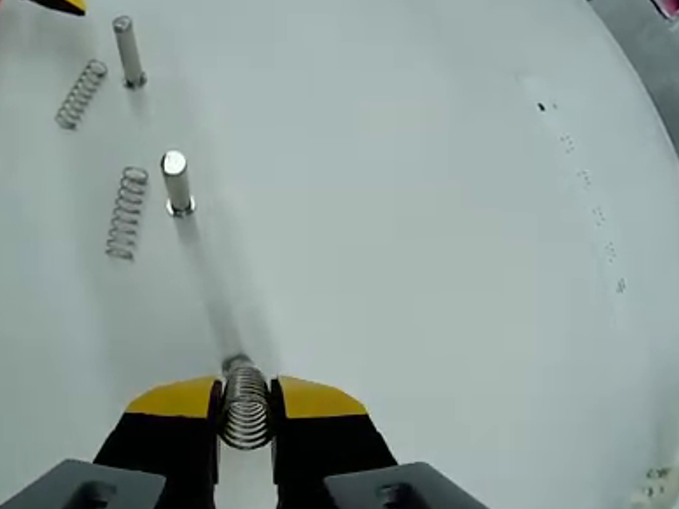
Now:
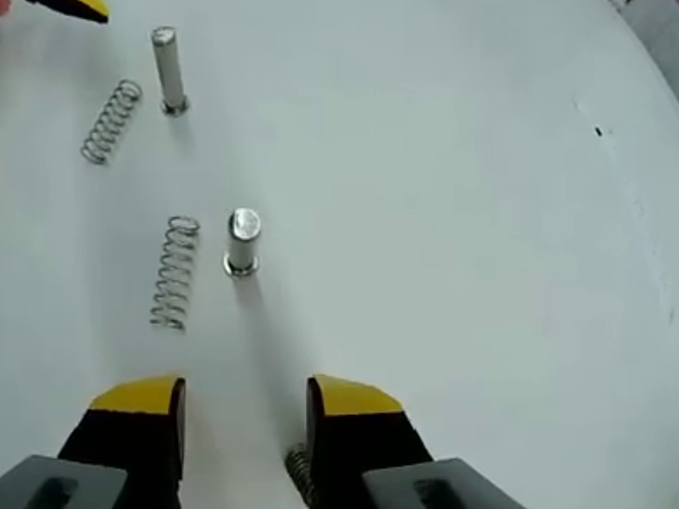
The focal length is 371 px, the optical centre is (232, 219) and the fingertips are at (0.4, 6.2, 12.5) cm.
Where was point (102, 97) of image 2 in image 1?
[74, 74]
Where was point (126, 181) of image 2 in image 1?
[92, 142]
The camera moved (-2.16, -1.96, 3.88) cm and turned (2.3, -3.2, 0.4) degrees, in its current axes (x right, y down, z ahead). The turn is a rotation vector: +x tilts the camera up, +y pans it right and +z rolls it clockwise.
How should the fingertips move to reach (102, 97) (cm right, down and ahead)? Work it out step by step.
In image 1: (74, 74)
Lens distortion: too large to triangulate
Depth by eye ≈ 21.7 cm
Right of the camera ≈ -8.3 cm
Down from the camera ≈ -7.8 cm
From the fingertips = (right, down, depth) − fingertips = (-8.3, -7.8, 21.7) − (0.4, 6.2, 12.5) = (-8.7, -14.0, 9.2) cm
Between the fingers? no
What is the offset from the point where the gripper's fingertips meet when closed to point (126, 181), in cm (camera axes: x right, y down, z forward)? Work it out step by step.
In image 1: (92, 142)
Lens distortion: too large to triangulate
Depth by eye ≈ 19.6 cm
Right of the camera ≈ -5.8 cm
Down from the camera ≈ -2.1 cm
From the fingertips = (right, down, depth) − fingertips = (-5.8, -2.1, 19.6) − (0.4, 6.2, 12.5) = (-6.2, -8.3, 7.1) cm
Between the fingers? no
